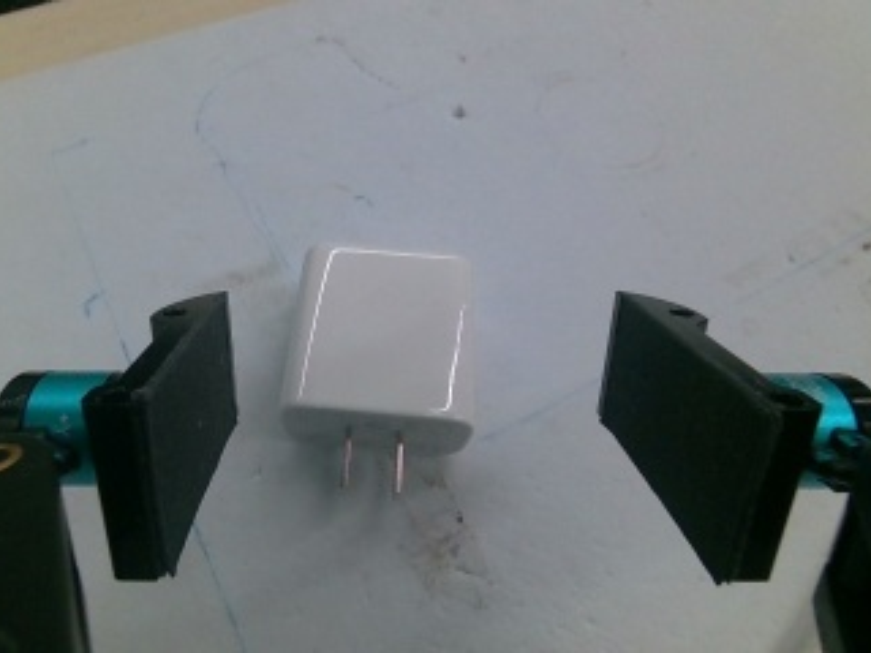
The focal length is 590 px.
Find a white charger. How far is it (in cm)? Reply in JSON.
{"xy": [376, 376], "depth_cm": 14.7}
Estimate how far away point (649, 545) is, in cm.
15.3
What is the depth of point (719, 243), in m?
0.205
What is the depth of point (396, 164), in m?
0.216
